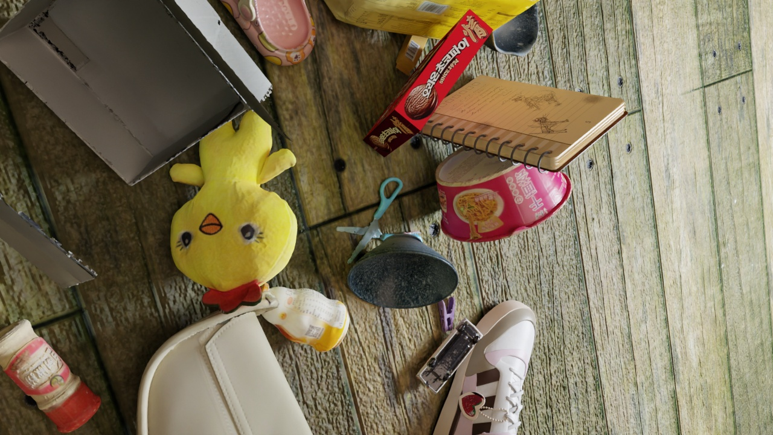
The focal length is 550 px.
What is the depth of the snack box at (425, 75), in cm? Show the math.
Opposite edges: (479, 17), (379, 153)
Real span parallel to the image plane ~ 20.2 cm
Span in pixels = sqrt((479 - 379)**2 + (153 - 17)**2) = 169 px
Depth = focal length * real span / span in pixels = 550 * 20.2 / 169 = 65.7 cm
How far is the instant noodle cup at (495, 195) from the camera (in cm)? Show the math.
Opposite edges: (437, 188), (571, 188)
Real span parallel to the image plane ~ 17.4 cm
Span in pixels = 571 - 437 = 134 px
Depth = focal length * real span / span in pixels = 550 * 17.4 / 134 = 71.4 cm
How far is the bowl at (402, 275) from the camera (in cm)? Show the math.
Opposite edges: (347, 275), (458, 275)
Real span parallel to the image plane ~ 13.9 cm
Span in pixels = 458 - 347 = 111 px
Depth = focal length * real span / span in pixels = 550 * 13.9 / 111 = 68.9 cm
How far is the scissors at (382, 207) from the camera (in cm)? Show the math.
Opposite edges: (347, 262), (421, 237)
Real span parallel to the image plane ~ 10.3 cm
Span in pixels = sqrt((421 - 347)**2 + (262 - 237)**2) = 78 px
Depth = focal length * real span / span in pixels = 550 * 10.3 / 78 = 72.6 cm
